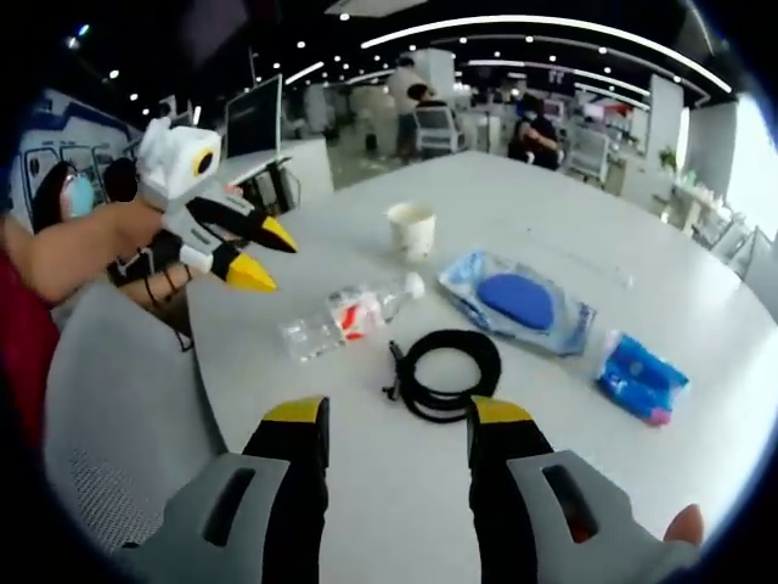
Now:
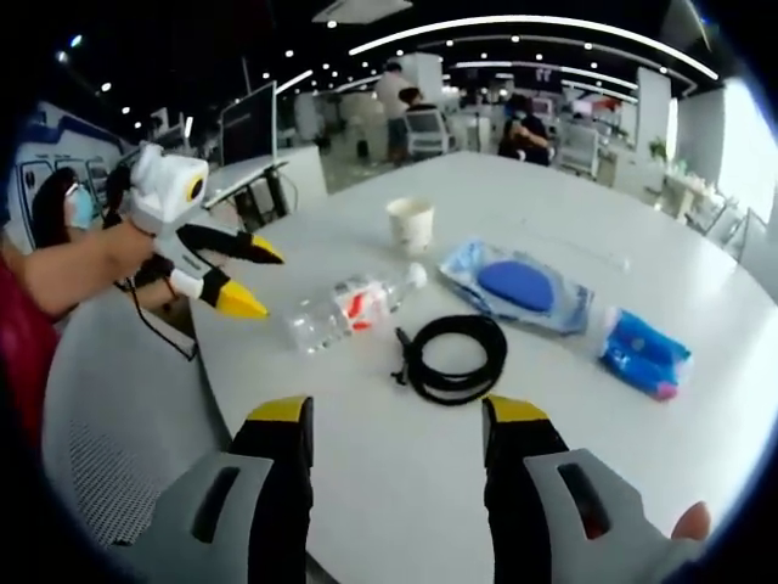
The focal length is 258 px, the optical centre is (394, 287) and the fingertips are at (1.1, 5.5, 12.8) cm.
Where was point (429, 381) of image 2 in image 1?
[421, 398]
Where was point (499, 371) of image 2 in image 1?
[492, 391]
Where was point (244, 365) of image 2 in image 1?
[239, 369]
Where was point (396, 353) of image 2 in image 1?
[389, 367]
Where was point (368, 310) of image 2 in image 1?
[362, 321]
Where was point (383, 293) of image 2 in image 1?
[377, 304]
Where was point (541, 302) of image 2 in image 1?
[540, 319]
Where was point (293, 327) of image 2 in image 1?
[287, 335]
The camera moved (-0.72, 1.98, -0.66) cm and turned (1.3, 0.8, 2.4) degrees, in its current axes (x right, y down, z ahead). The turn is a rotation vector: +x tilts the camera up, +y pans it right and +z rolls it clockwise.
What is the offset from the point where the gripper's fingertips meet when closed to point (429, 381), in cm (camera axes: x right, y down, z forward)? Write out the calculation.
Same point in image 1: (421, 398)
Lens distortion: too large to triangulate
Depth ≈ 23.0 cm
Right of the camera ≈ 3.3 cm
Down from the camera ≈ 8.9 cm
From the fingertips = (right, down, depth) - fingertips = (3.3, 8.9, 23.0) - (1.1, 5.5, 12.8) = (2.2, 3.4, 10.2) cm
Would closing now pinch that exact spot? no
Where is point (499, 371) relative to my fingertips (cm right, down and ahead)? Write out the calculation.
Same point in image 1: (492, 391)
Lens distortion: too large to triangulate
Depth ≈ 22.9 cm
Right of the camera ≈ 10.3 cm
Down from the camera ≈ 8.3 cm
From the fingertips = (right, down, depth) - fingertips = (10.3, 8.3, 22.9) - (1.1, 5.5, 12.8) = (9.2, 2.8, 10.1) cm
Would closing now pinch that exact spot? no
